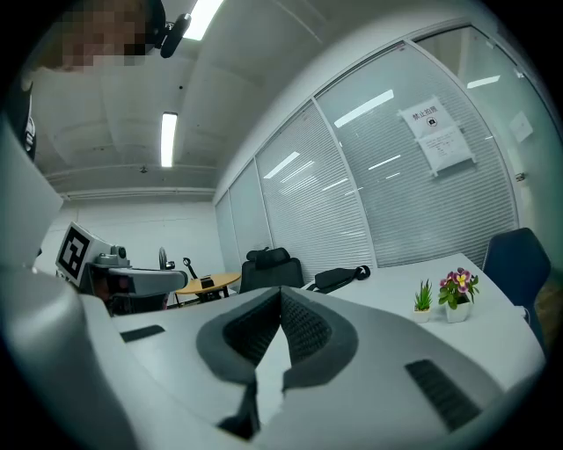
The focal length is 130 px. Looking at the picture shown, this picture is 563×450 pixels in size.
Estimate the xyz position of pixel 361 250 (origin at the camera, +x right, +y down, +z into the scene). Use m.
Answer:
(0.586, 0.195, 0.867)

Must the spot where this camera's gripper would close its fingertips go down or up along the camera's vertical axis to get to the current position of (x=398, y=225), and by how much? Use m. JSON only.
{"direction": "up", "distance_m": 0.044}

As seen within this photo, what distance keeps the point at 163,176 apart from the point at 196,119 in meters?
1.65

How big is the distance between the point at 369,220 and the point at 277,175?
1.05 m

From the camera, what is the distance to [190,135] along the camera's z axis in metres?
2.15

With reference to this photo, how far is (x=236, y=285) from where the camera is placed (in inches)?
96.30

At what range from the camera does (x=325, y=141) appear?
1.00 m

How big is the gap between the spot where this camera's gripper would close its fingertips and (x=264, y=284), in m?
1.19

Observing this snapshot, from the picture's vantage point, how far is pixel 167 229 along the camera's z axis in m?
2.49

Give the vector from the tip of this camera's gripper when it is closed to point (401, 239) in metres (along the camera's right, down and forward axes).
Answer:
(0.774, 0.045, 0.567)

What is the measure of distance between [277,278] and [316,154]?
3.903ft

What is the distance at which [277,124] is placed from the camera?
138.6 centimetres

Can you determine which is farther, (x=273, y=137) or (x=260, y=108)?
(x=260, y=108)

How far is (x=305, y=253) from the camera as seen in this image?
1249mm

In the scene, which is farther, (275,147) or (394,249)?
(275,147)

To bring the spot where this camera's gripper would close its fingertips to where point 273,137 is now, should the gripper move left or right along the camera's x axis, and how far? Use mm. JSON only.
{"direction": "left", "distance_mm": 91}

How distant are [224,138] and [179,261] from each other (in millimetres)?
2930

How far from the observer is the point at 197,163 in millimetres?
2969

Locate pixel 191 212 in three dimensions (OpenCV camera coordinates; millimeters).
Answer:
(-2203, -291, 2894)

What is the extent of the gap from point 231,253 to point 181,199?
1.90 meters

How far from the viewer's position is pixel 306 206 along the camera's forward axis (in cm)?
120.6

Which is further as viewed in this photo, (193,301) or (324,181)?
(193,301)

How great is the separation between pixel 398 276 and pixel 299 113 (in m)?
1.62

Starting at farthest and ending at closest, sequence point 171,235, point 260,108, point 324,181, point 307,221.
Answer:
point 171,235
point 260,108
point 307,221
point 324,181

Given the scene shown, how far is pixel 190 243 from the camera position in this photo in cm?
272.5

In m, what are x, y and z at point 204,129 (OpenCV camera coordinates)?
(-1.556, -1.923, 2.141)

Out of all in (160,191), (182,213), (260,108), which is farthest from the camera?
(182,213)
